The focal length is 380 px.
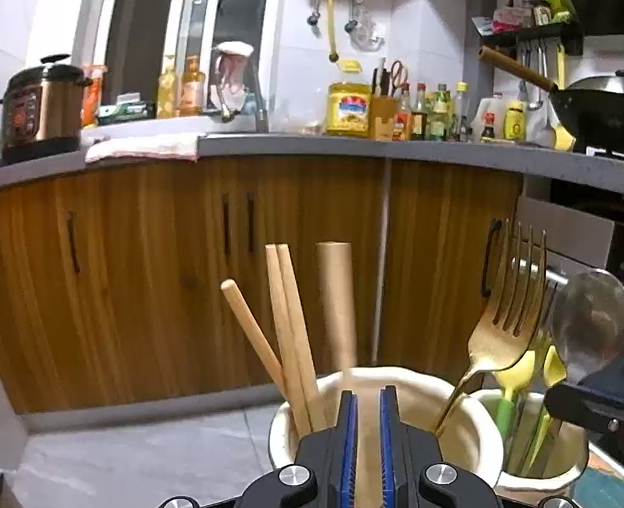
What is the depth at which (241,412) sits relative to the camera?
1082mm

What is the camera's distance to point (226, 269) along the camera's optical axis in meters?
0.956

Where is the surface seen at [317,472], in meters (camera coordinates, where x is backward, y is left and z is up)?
(-0.078, 0.000, -0.050)

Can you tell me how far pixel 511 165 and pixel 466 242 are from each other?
21.1 cm

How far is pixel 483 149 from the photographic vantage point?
619 millimetres

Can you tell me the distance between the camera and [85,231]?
813mm

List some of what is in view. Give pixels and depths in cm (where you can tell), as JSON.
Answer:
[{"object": "smaller white cup", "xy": [542, 456], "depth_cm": 15.7}, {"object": "wooden stick", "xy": [337, 309]}, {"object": "gold fork", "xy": [508, 309], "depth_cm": 13.5}, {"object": "spoon bowl", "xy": [591, 321], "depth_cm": 16.2}]

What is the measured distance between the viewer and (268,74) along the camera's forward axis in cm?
147.0

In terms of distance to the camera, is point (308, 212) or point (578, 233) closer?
point (578, 233)

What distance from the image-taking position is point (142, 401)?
967mm

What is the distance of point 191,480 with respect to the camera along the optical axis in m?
0.804

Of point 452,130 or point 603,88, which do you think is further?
point 452,130

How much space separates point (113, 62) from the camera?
128.0cm

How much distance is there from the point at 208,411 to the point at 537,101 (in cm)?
144.5

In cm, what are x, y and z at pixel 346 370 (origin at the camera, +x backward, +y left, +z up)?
(-13.8, -1.3, -4.4)

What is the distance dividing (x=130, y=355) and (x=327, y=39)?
1.333 metres

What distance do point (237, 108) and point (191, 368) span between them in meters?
0.926

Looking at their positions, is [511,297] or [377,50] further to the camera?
[377,50]
